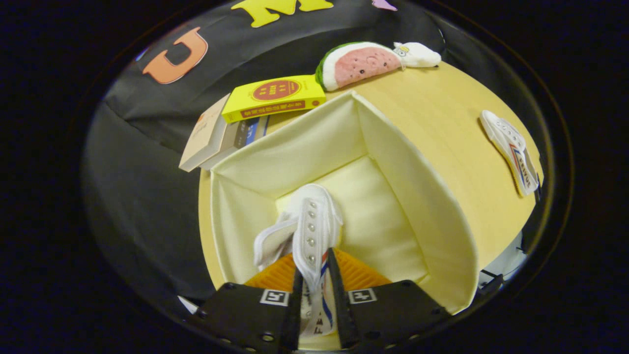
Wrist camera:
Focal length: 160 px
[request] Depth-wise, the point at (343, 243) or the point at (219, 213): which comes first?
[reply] the point at (219, 213)
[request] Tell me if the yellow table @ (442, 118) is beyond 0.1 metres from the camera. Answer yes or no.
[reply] yes
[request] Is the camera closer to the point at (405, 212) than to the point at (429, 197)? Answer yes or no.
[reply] no
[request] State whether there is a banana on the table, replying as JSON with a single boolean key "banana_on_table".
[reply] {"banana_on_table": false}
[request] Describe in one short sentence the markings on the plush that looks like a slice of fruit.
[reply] It has a pink face dotted with dark seed-like spots, with a white and green rind along its edge.
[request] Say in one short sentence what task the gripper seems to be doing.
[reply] The gripper seems to be putting a white shoe into a cream-coloured bin or taking it out.
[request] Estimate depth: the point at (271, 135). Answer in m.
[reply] approximately 0.16 metres
